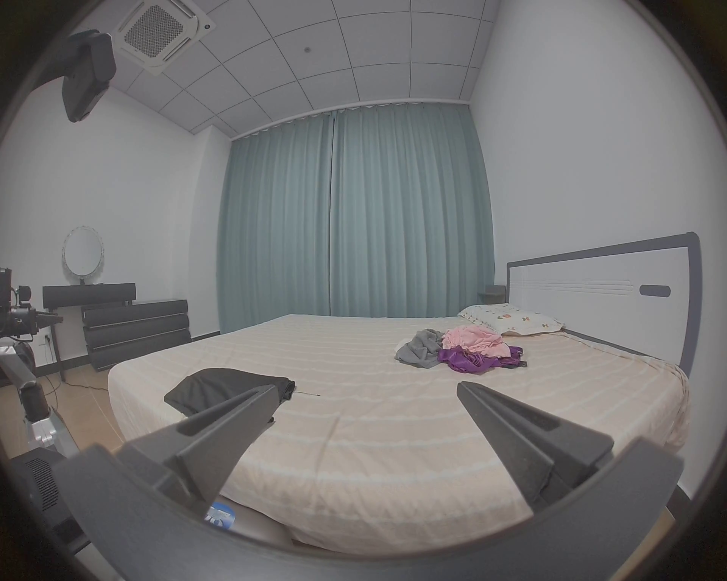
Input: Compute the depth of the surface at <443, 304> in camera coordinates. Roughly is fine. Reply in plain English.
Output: 1.9 meters, roughly.
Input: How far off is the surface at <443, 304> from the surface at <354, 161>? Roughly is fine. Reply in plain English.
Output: Approximately 1.8 meters.
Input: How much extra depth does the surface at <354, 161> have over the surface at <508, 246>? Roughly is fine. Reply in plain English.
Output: By about 0.4 meters.
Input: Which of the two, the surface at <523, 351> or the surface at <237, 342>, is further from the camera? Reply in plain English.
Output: Looks like the surface at <237, 342>.
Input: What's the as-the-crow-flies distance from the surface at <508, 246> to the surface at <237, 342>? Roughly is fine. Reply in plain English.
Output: Around 2.1 meters.
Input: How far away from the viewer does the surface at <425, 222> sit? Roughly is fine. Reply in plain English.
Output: The camera is 1.8 meters from the surface at <425, 222>.
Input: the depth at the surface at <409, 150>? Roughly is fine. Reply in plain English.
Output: 1.8 meters, roughly.
